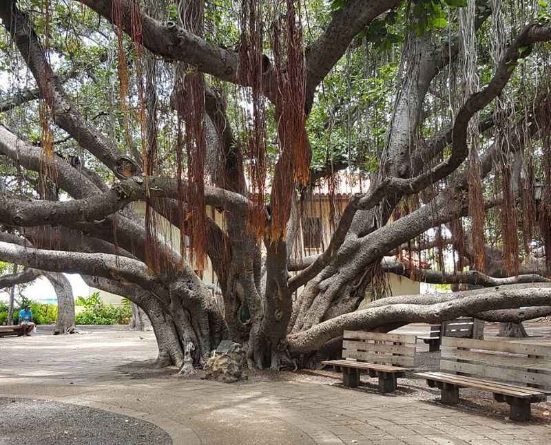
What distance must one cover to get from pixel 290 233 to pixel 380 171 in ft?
10.6

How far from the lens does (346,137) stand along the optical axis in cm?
906

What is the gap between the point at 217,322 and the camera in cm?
884

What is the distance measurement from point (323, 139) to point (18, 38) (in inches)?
204

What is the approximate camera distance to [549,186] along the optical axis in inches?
214

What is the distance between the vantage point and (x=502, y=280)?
932cm

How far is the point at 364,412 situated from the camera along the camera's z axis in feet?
17.6

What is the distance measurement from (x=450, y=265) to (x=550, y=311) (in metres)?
3.91

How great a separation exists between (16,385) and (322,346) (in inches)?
161

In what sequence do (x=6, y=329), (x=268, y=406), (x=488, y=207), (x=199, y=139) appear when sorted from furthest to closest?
(x=6, y=329)
(x=488, y=207)
(x=268, y=406)
(x=199, y=139)

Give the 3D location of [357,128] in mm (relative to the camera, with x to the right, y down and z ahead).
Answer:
(1178, -1341, 8250)

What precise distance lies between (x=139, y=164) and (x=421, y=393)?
4173 millimetres

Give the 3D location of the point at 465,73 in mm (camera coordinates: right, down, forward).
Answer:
(1447, -1139, 4395)

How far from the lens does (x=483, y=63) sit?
7.94 metres

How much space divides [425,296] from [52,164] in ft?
16.4

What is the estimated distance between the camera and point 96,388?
271 inches

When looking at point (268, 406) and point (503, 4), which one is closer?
point (503, 4)

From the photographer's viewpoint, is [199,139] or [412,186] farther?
[412,186]

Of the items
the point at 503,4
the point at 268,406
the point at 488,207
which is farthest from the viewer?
the point at 488,207

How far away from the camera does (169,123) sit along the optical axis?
4645 mm

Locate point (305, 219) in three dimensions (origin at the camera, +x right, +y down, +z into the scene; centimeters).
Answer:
(36, -4, 684)

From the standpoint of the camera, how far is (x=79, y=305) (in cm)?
2609

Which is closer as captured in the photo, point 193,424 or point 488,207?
point 193,424
